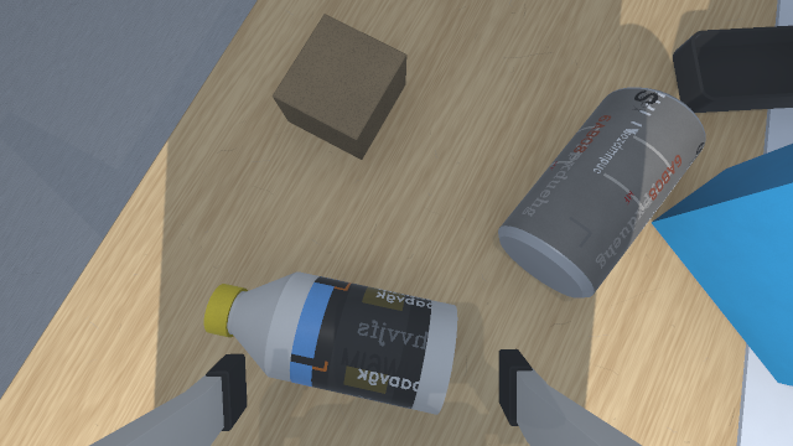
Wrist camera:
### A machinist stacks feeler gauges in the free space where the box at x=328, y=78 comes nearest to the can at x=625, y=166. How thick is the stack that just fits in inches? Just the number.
4

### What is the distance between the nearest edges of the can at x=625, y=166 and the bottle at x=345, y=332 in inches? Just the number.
2

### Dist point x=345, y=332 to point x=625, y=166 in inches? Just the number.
7

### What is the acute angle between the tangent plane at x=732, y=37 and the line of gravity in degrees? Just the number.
1

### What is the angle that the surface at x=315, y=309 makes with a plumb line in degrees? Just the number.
63

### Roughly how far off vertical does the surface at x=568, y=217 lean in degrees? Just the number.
71

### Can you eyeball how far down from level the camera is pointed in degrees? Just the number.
80

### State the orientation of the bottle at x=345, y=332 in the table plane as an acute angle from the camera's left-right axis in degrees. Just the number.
12

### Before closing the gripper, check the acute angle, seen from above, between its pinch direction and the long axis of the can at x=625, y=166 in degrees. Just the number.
49

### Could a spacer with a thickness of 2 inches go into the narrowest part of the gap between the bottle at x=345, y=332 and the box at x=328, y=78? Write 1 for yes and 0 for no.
1

